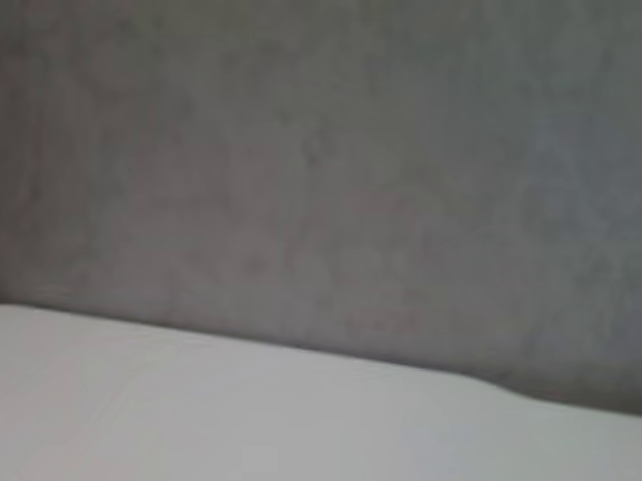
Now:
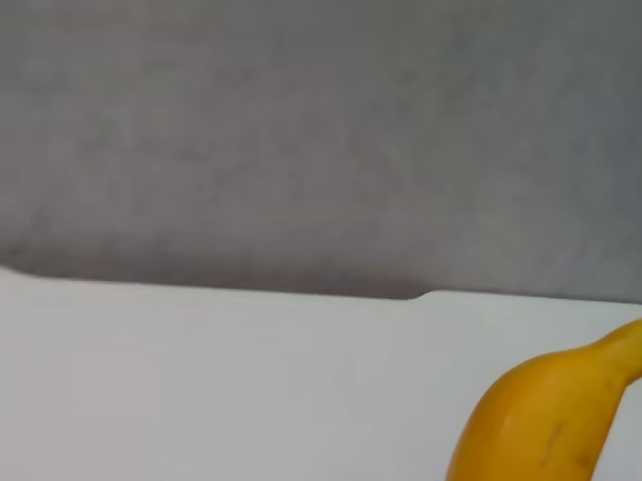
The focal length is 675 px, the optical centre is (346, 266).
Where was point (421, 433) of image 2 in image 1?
out of view
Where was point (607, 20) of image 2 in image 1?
out of view
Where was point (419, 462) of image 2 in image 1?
out of view
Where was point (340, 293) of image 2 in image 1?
out of view
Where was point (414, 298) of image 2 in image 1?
out of view
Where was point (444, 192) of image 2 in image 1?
out of view
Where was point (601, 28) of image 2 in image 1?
out of view
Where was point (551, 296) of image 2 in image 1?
out of view
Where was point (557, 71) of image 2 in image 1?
out of view
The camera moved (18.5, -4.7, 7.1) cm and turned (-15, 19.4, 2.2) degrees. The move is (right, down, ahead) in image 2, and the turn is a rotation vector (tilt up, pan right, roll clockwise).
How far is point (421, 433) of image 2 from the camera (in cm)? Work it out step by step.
In image 1: out of view, so can't triangulate
Estimated depth ≈ 44.5 cm
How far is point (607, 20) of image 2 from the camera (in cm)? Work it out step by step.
In image 1: out of view, so can't triangulate
Estimated depth ≈ 57.0 cm
